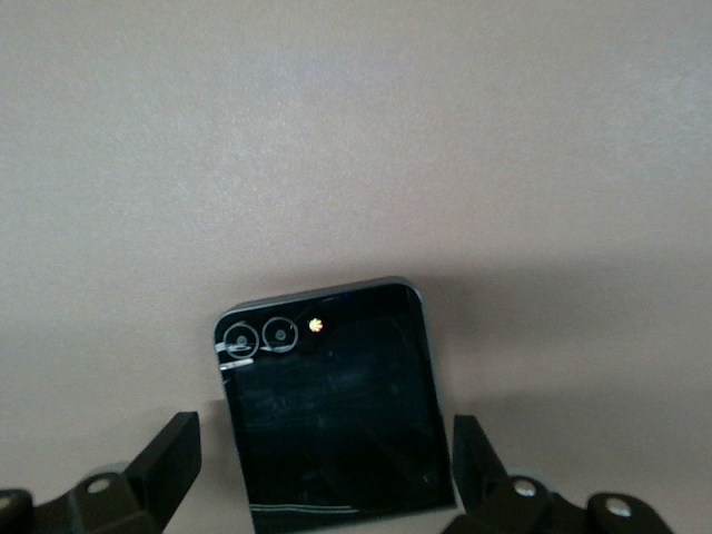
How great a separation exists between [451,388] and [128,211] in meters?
0.133

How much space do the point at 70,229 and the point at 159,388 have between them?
6.6 centimetres

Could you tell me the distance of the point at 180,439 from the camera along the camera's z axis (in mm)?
134

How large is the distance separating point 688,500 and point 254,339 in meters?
0.171

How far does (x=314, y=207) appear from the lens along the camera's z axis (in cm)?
15.3

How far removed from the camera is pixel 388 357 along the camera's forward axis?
13.9 cm

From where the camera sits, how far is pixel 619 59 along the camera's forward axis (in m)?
0.148

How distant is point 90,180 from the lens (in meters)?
0.152

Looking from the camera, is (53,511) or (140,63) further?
(140,63)

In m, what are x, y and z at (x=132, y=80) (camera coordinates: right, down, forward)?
(-0.079, -0.066, 0.149)

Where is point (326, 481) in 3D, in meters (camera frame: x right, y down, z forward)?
(-0.011, 0.070, 0.142)

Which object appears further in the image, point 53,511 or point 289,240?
point 289,240

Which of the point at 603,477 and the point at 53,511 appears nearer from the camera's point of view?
the point at 53,511

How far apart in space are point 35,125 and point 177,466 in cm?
12.8

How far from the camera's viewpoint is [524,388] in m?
0.157

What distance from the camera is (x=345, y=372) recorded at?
0.456 ft

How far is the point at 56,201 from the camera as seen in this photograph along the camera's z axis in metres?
0.153

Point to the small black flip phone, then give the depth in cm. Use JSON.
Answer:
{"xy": [332, 405], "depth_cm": 14.0}
